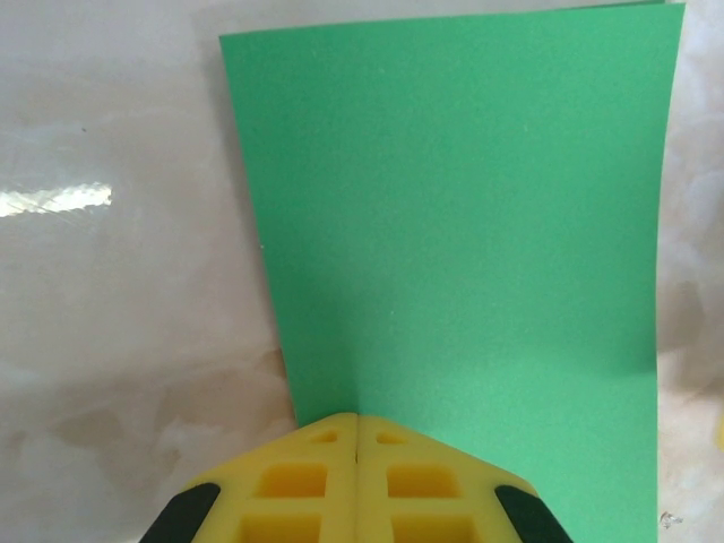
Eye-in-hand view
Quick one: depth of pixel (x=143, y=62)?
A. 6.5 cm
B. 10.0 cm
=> A
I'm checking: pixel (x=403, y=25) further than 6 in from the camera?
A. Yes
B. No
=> B
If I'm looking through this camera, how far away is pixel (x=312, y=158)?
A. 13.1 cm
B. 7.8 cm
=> B
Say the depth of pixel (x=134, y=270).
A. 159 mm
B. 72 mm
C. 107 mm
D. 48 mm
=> B
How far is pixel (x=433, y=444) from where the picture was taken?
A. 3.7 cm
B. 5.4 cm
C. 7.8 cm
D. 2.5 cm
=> C
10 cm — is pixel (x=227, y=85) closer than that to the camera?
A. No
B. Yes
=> B
